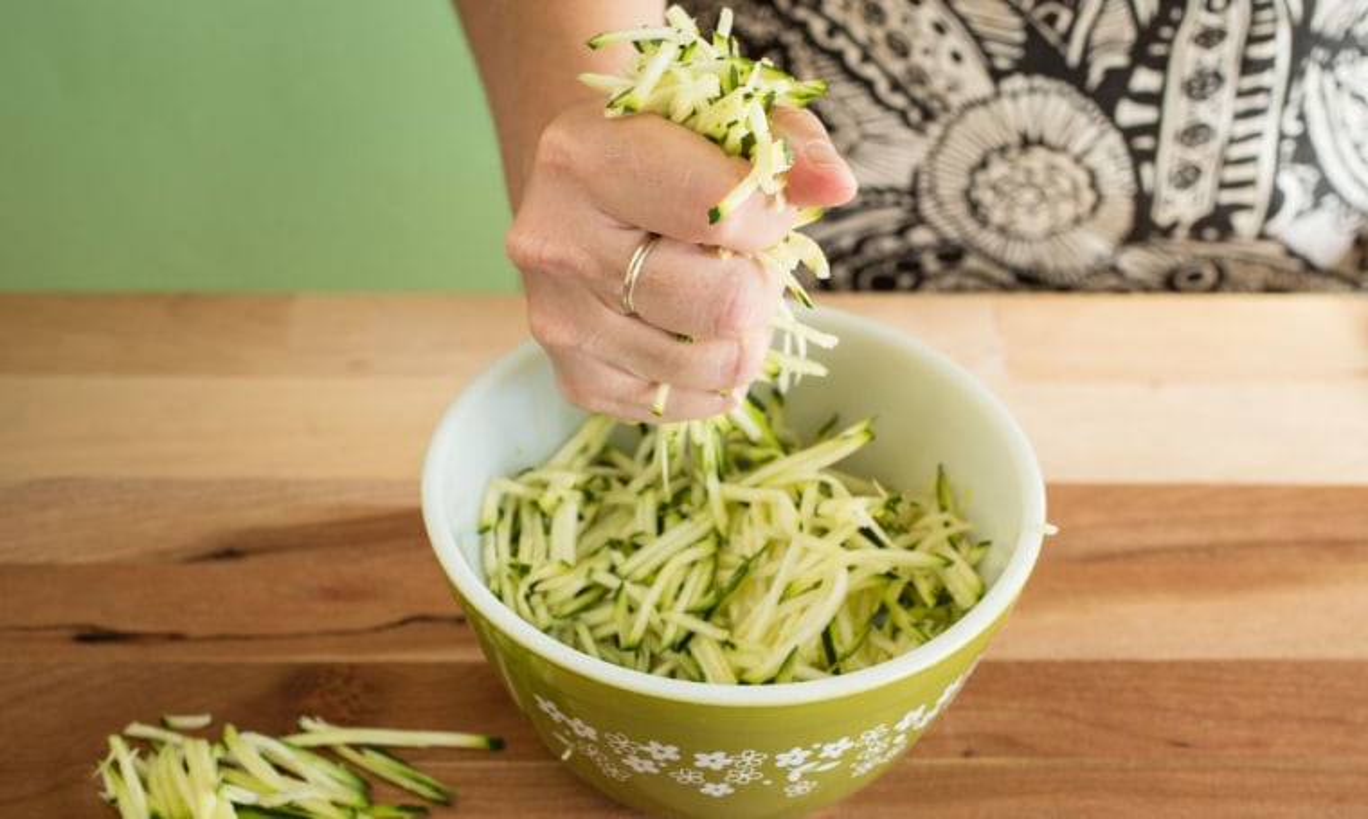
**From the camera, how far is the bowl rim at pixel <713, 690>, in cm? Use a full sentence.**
From where the picture was taken, the bowl rim at pixel <713, 690> is about 54.3 cm away.

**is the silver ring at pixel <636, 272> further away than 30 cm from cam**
yes

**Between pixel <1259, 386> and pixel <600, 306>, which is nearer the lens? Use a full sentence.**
Depth-wise, of pixel <600, 306> and pixel <1259, 386>, the nearer is pixel <600, 306>.

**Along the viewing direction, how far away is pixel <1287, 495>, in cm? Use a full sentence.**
Pixel <1287, 495> appears at a camera distance of 72.4 cm.

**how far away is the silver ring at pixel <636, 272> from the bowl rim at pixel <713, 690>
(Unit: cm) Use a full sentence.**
The actual distance between the bowl rim at pixel <713, 690> and the silver ring at pixel <636, 272> is close to 11.0 cm.

